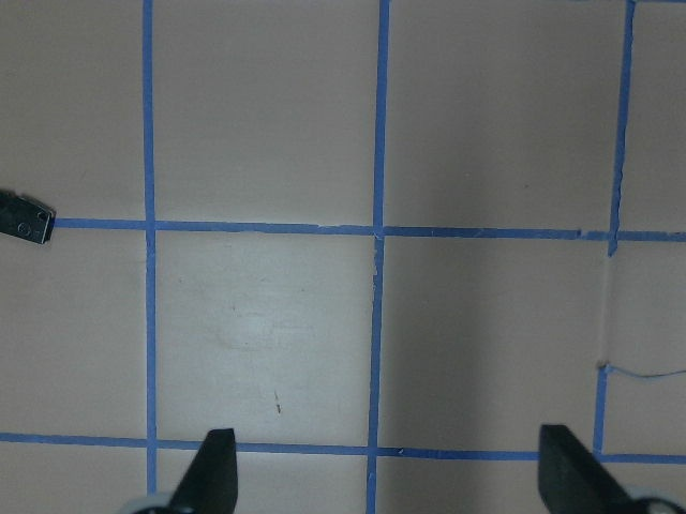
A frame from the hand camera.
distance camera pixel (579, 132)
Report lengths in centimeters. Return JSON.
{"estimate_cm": 50.5}

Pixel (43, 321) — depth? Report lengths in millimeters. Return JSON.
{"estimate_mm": 533}

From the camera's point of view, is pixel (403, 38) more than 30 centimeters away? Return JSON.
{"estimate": true}

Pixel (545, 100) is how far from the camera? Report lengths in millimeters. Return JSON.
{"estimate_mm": 503}

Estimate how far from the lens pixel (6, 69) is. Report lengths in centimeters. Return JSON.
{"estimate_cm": 51.0}

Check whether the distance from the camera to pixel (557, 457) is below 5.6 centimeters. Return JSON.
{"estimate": false}

